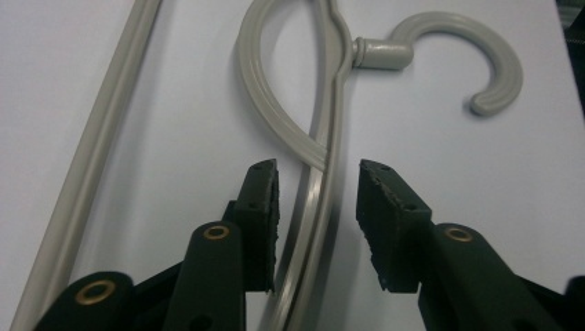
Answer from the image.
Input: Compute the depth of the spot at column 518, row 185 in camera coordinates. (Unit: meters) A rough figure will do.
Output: 0.13
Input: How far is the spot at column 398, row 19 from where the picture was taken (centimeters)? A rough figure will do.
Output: 17
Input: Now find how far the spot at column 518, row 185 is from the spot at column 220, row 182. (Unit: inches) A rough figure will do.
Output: 5
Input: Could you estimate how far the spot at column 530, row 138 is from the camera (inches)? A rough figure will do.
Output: 5
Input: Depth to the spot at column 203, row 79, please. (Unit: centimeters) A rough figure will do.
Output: 15
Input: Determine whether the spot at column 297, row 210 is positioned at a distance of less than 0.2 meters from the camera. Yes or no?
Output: yes
